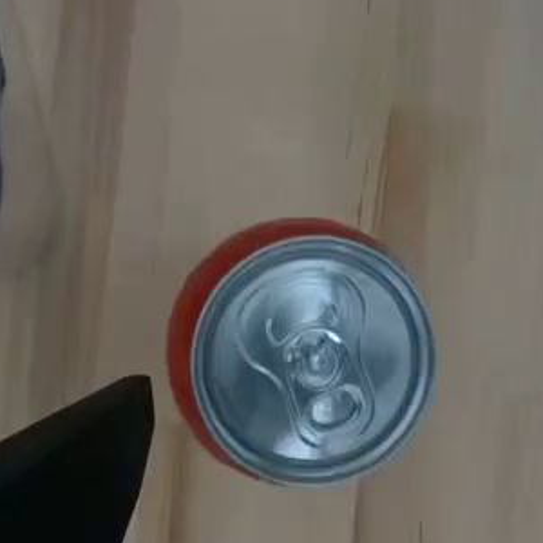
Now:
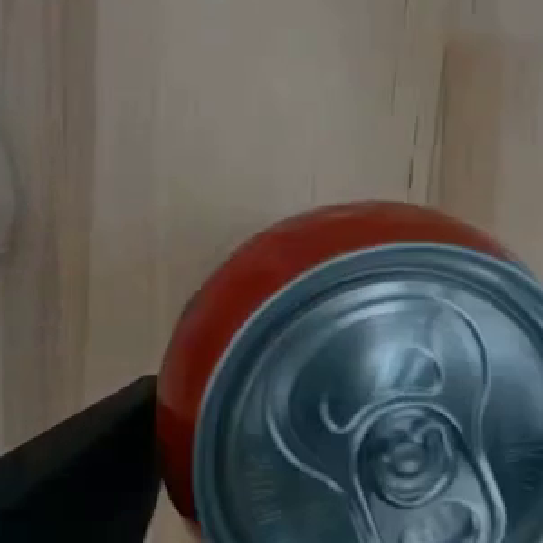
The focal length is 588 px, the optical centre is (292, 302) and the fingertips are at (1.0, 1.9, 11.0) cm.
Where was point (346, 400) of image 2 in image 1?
[281, 326]
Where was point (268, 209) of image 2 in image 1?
[244, 223]
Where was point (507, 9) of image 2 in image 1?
[438, 91]
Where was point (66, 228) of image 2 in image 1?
[91, 235]
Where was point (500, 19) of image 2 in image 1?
[431, 95]
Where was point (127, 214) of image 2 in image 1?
[141, 228]
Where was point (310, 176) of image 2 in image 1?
[280, 206]
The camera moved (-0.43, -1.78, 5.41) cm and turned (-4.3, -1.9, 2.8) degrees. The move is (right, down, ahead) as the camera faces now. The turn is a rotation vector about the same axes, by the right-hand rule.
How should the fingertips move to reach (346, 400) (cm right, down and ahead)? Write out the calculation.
In image 1: (281, 326)
Lens distortion: small
With the camera's turn undone = (281, 326) rotated by (4.3, 1.9, -2.8) degrees = (301, 282)
Shift in y = 282 - 400 = -118 px
Pixels from centre = 282 - 302 = -20 px
Depth = (focal length * move down - pixels from centre * move ahead) / shift = (588 * (-1.78) - (-20) * 5.41) / (-118) = (-1046.64 - (-108.2)) / (-118) = -938.44 / (-118) = 8.0 cm
Right of the camera = (x - centre x) * depth / focal length = (346 - 292) * 8.0 / 588 = 0.7 cm
Down from the camera = (y - centre y) * depth / focal length = (400 - 302) * 8.0 / 588 = 1.3 cm
From the fingertips = (right, down, depth) - fingertips = (0.7, 1.3, 8.0) - (1.0, 1.9, 11.0) = (-0.3, -0.6, -3.0) cm
Would closing now pinch that exact spot? maybe
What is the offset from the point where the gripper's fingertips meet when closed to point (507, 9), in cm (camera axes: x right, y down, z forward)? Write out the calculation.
In image 1: (438, 91)
Lens distortion: small
With the camera's turn undone = (438, 91) rotated by (4.3, 1.9, -2.8) degrees = (452, 30)
Shift in x = 452 - 507 = -55 px
Pixels from centre = 452 - 292 = 160 px
Depth = (focal length * move right - pixels from centre * move ahead) / shift = (588 * (-0.43) - 160 * 5.41) / (-55) = (-252.84 - 865.6) / (-55) = -1118.44 / (-55) = 20.3 cm
Right of the camera: about 7.6 cm
Down from the camera: about -10.2 cm
From the fingertips = (right, down, depth) - fingertips = (7.6, -10.2, 20.3) - (1.0, 1.9, 11.0) = (6.6, -12.1, 9.3) cm
Would closing now pinch that exact spot? no
